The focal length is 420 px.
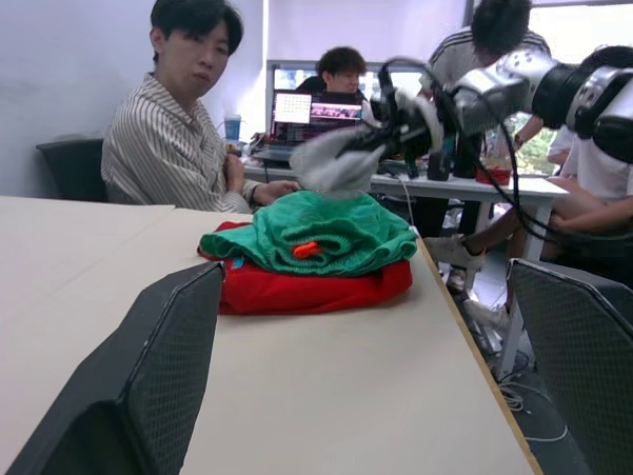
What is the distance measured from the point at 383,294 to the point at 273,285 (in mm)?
114

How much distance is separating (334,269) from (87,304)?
0.238m

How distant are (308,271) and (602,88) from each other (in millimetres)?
318

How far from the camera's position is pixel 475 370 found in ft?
1.061

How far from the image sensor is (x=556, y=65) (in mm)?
399

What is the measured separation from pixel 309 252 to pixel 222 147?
2.779ft

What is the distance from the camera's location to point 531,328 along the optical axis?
3.60 inches

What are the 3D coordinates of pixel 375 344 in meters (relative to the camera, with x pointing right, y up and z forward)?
(0.049, -0.090, 0.347)

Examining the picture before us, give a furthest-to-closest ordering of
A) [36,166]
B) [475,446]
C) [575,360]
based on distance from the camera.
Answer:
1. [36,166]
2. [475,446]
3. [575,360]

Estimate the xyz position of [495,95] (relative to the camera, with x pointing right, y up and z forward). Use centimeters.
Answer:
(18.0, 14.3, 41.2)

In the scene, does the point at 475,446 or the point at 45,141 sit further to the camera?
the point at 45,141

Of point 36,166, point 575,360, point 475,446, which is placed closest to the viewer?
point 575,360

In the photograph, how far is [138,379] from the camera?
0.057 meters

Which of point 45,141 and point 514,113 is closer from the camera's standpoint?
point 514,113

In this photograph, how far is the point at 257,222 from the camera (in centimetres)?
50.2

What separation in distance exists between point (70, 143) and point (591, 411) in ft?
3.325

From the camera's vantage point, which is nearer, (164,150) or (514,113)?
(514,113)

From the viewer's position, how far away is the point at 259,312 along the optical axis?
381mm

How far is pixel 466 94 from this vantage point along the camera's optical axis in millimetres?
420

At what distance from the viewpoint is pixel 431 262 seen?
1.713 feet

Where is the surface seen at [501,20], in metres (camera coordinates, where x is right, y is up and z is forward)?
(0.470, 0.550, 1.034)

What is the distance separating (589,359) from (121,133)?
39.10 inches

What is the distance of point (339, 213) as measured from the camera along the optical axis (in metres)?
0.496
